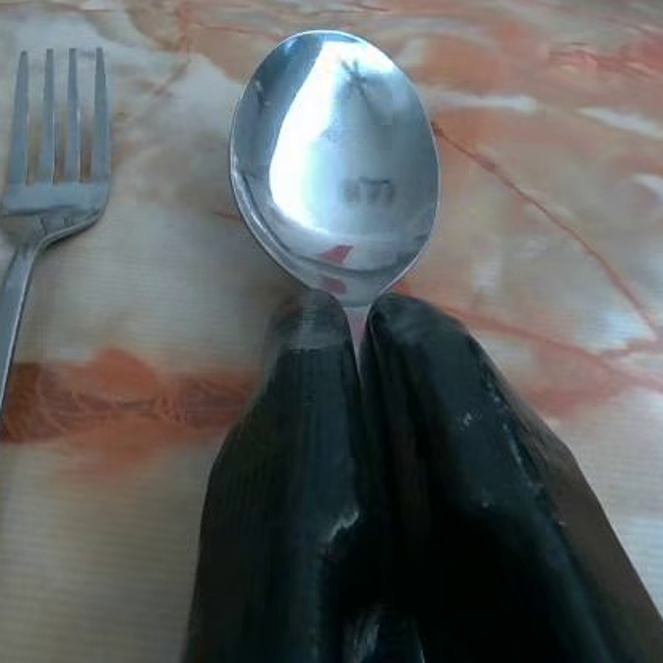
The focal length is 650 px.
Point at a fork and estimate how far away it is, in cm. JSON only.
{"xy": [53, 189], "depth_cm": 14.3}
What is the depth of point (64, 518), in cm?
9.5
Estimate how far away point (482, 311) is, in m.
0.122
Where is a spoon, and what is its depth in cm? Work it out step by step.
Position in the image: (337, 159)
Endpoints: (251, 78), (422, 249)
Size in the image = √((422 - 251)² + (249 - 78)²) = 242 px
Real size ≈ 4.8 cm
Distance from the camera = focal length × real size / size in the image = 650 × 4.8 / 242 = 12.9 cm
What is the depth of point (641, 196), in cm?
14.7
